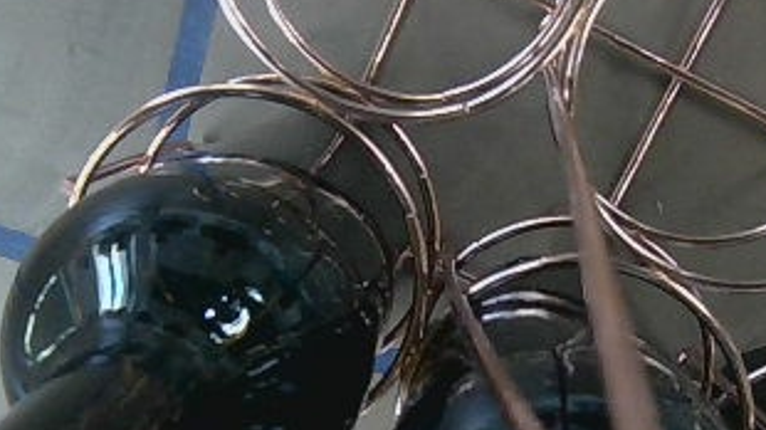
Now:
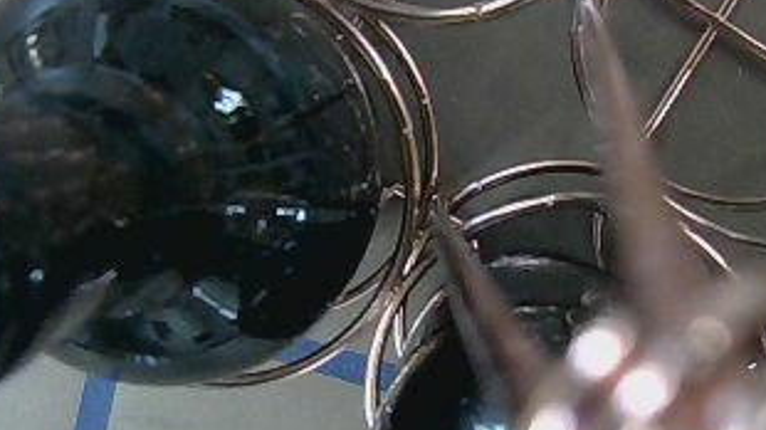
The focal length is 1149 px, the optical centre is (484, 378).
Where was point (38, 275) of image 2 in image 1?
moved
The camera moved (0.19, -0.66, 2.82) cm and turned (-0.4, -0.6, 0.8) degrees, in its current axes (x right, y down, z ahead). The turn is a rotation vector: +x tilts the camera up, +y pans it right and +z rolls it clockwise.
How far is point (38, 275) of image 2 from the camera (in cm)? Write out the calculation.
In image 1: it moved, so can't triangulate
Depth by eye ≈ 14.4 cm
